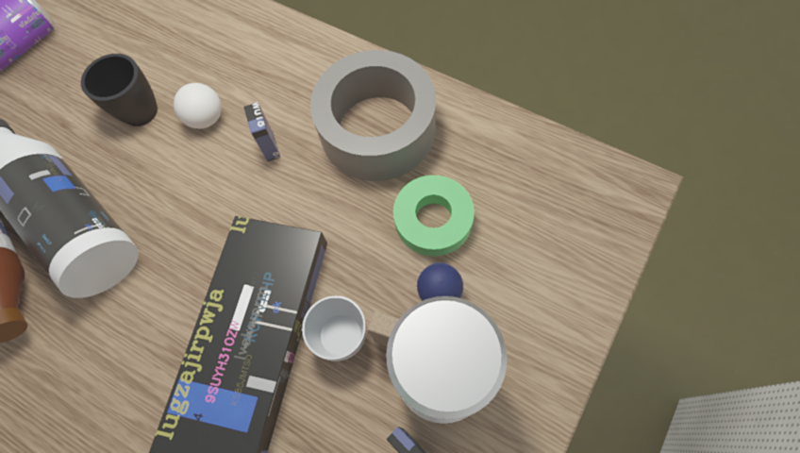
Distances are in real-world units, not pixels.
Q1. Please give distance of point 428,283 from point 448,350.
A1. 9.8 cm

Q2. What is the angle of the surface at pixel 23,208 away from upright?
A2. 72°

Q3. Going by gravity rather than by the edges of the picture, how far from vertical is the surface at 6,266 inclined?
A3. 18°

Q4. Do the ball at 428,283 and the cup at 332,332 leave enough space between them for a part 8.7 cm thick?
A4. No

